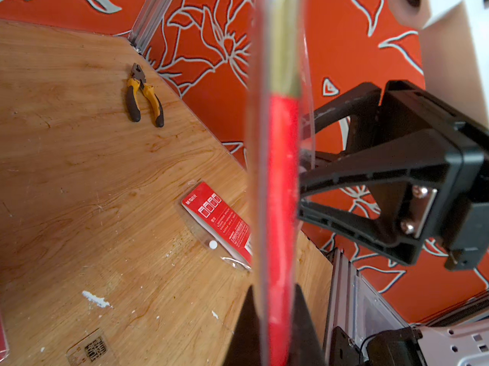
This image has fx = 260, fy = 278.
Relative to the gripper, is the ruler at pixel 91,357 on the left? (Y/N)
Y

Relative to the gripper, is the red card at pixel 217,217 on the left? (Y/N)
Y

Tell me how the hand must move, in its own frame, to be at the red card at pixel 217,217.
left 0.095 meters, down 0.201 meters, forward 0.280 meters

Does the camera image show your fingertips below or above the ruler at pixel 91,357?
above

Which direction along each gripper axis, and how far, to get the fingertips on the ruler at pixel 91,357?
left 0.163 meters, down 0.170 meters, forward 0.066 meters

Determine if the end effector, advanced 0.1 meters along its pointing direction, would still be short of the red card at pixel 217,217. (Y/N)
Y

